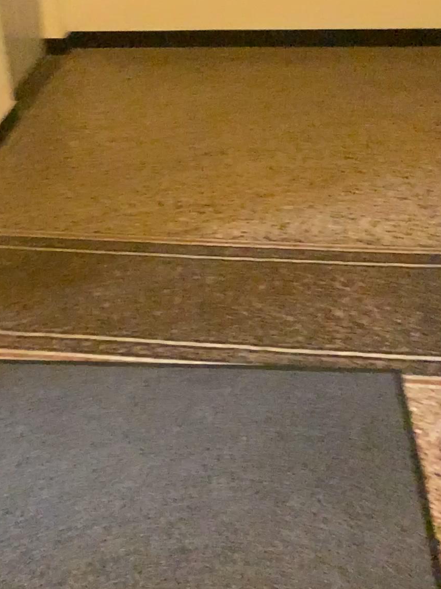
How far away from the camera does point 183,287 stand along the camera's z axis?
263 centimetres

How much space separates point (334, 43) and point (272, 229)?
2.04m

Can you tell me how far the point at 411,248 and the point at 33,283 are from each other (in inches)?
50.1

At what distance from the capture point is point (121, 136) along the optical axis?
363 cm

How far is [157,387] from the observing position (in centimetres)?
221

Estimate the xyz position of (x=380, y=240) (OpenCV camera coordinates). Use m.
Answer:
(0.55, -0.18, 2.86)

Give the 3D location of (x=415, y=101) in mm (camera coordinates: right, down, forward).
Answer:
(913, -904, 3899)

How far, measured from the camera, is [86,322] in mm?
2468

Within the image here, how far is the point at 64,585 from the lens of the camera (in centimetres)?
168

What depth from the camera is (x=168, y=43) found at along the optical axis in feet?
15.2

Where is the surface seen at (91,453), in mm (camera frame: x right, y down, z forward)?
(-317, 389, 2003)

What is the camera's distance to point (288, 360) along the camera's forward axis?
2303mm

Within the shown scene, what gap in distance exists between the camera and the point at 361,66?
4.30 metres

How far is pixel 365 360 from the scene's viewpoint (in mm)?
2301

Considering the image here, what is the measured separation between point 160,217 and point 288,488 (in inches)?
53.9

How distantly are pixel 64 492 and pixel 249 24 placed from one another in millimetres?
3301

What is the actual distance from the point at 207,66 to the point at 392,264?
2056 mm
